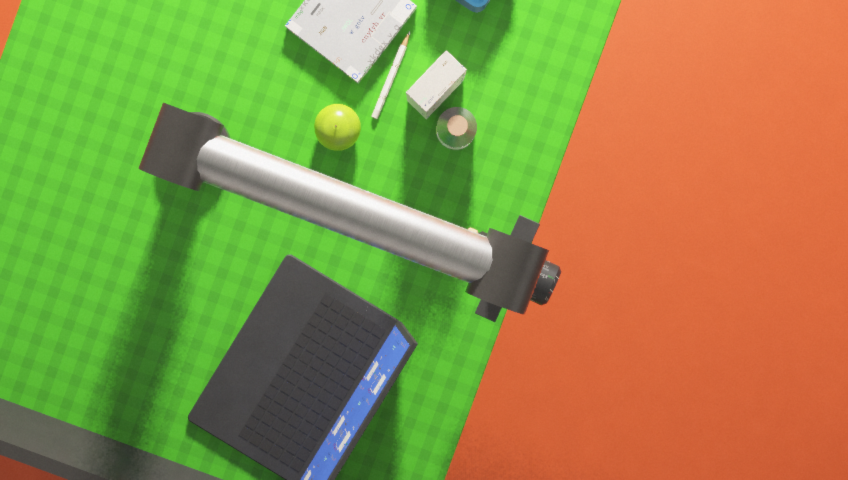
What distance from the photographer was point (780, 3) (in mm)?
3017

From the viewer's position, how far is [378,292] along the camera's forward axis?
224.0cm

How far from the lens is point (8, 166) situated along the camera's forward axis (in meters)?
2.24

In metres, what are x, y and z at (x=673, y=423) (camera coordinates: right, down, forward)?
(0.536, 0.394, 3.037)

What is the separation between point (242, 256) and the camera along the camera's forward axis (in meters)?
2.24

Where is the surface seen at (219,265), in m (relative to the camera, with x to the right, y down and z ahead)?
(-0.324, 0.040, 2.239)

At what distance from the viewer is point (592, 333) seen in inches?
119.42

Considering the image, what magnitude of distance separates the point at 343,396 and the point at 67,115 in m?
0.62

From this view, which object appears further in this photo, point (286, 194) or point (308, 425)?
point (308, 425)

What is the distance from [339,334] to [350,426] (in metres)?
0.18

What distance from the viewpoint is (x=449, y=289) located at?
7.347ft

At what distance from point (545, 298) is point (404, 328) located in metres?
0.24

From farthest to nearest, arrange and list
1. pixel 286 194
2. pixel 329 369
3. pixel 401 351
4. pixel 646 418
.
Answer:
pixel 646 418 → pixel 329 369 → pixel 401 351 → pixel 286 194

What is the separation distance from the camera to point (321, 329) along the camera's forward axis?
7.309 feet

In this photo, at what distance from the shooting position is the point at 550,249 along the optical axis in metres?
3.03

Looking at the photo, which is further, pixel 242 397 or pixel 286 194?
pixel 242 397

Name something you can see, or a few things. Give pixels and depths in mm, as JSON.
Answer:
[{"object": "box", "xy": [436, 84], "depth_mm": 2070}]

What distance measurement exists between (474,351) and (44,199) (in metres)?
0.72
